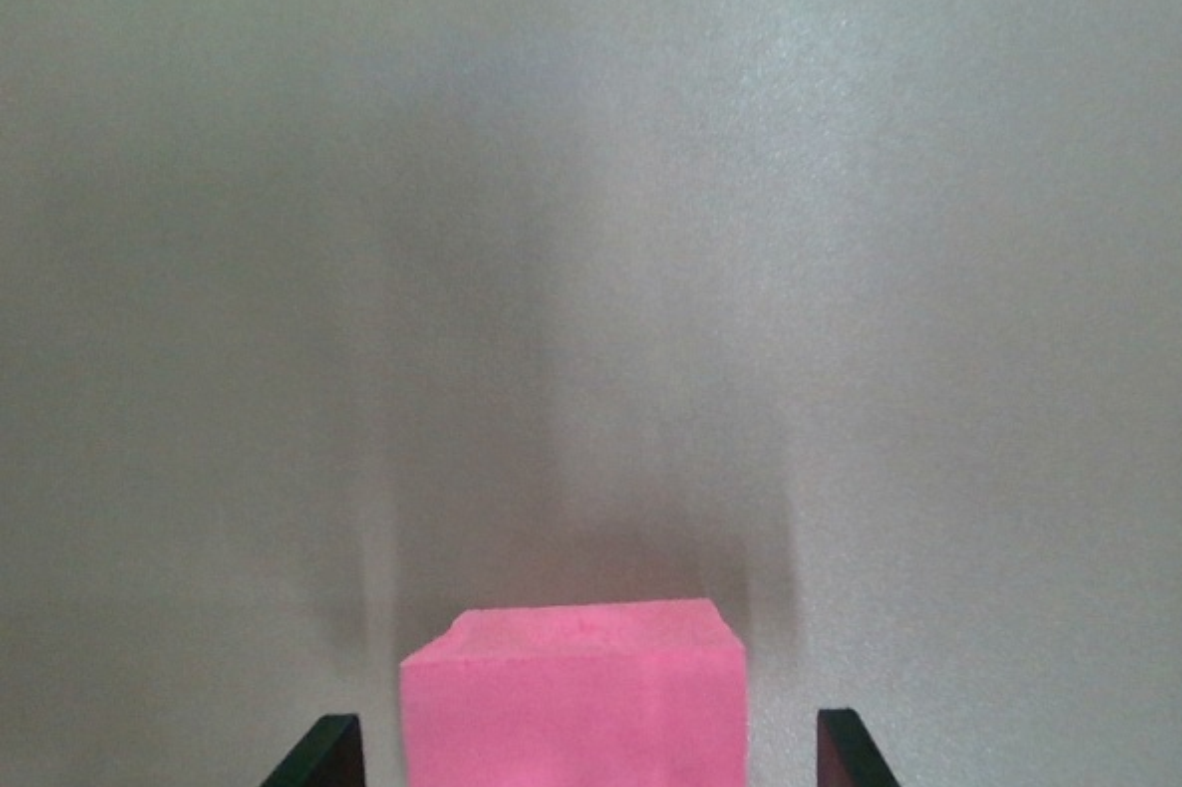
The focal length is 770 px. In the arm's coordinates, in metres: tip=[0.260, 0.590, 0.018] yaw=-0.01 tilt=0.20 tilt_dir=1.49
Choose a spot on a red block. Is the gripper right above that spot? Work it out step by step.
Red block: at (573, 756)
Going straight down, the gripper lands at: (591, 722)
Error right in the image: about -0.001 m
Error up in the image: about 0.004 m
Image right, in the arm's axes = (cos(yaw), sin(yaw)) = (cos(-0.01), sin(-0.01)) = (1.000, -0.010)
Image up, in the arm's axes = (-sin(yaw), cos(yaw)) = (0.010, 1.000)
Move = error right * image right + error up * image up = -0.001 * (1.000, -0.010) + 0.004 * (0.010, 1.000) = (-0.001, 0.004) m
Goal = tip + move = (0.260, 0.590) + (-0.001, 0.004) = (0.259, 0.594) m
Length of the move = sqrt((-0.001)^2 + 0.004^2) = 0.004 m
Lined up (within 0.02 m)? 0.004 < 0.02, so yes
